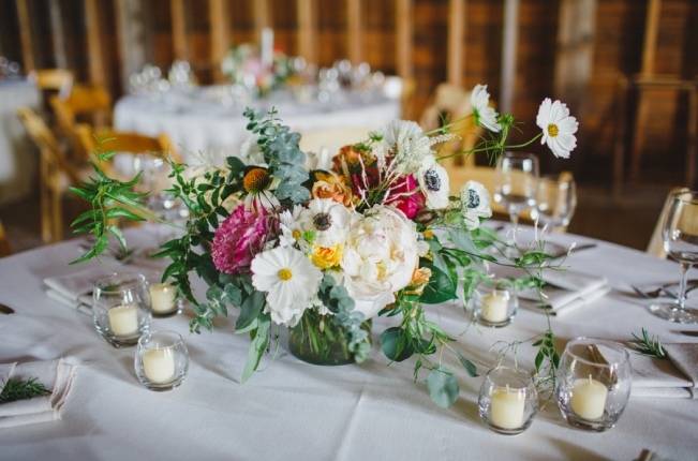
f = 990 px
Between the glass vase at (322,340) and the clear glass votive holder at (593,383), how far is it? In feet, please. No need to be exact. Tell me briefly. -> About 1 foot, straight-line.
In this image, which is closer: the clear glass votive holder at (593,383) or the stemmed glass at (517,186)? Answer in a sentence. -> The clear glass votive holder is closer.
